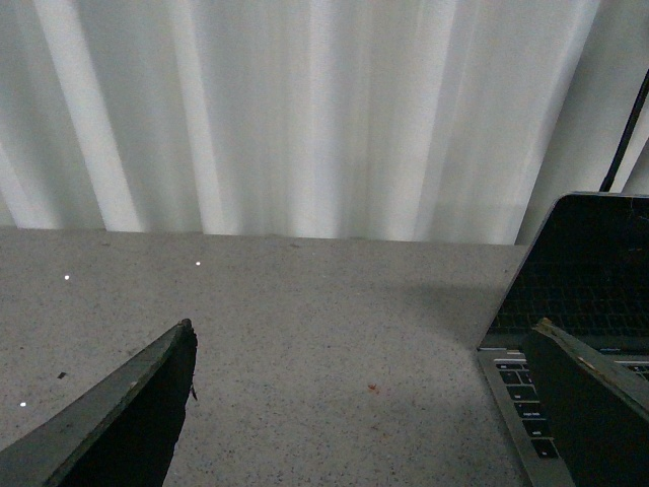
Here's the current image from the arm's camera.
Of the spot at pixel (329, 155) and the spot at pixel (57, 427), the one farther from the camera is the spot at pixel (329, 155).
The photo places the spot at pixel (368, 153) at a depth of 58 cm.
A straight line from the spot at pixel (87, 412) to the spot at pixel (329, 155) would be 53 cm long.
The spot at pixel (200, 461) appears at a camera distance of 32 cm.
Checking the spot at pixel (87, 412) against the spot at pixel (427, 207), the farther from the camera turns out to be the spot at pixel (427, 207).
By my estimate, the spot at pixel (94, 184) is 60 cm from the camera.
